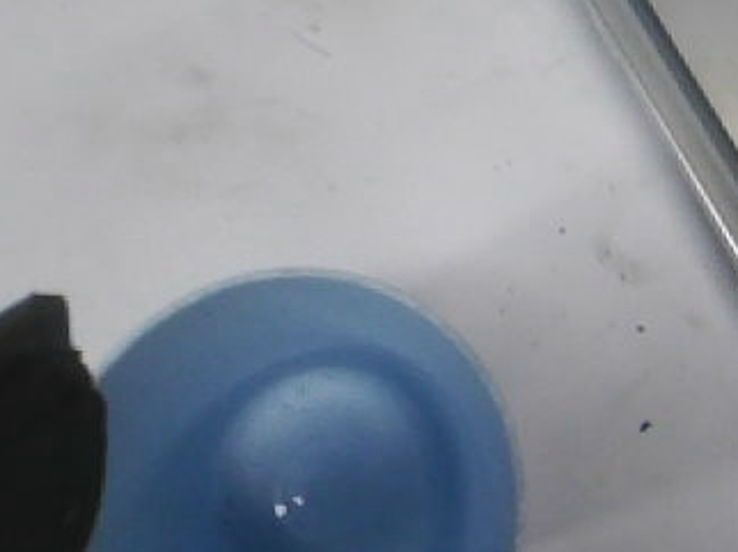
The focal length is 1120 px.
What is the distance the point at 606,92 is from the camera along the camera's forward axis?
27.4 cm

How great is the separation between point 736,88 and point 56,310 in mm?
179

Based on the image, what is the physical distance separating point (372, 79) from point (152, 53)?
0.055 m

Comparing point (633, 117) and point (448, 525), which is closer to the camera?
point (448, 525)

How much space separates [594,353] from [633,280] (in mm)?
20

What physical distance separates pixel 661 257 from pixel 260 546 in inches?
4.40

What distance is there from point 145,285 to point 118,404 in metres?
0.075

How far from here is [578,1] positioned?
0.279 m

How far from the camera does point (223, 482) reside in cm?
26.0

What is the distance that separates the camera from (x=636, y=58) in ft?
0.820

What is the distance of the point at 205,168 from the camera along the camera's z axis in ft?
0.907

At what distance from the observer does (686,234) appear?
266 mm

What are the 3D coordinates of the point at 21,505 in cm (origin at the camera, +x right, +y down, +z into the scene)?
(-2.6, 1.7, 9.3)

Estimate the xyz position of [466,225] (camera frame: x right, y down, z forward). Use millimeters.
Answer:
(23, -12, 271)

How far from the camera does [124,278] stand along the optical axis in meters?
0.273

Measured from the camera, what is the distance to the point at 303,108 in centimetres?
27.8

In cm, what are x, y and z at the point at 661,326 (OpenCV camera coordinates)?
(6.9, 1.2, 26.4)

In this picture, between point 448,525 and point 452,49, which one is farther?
point 452,49

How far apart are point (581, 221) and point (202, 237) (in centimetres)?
9.0

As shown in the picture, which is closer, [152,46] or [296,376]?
[296,376]

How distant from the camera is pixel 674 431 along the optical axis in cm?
26.0
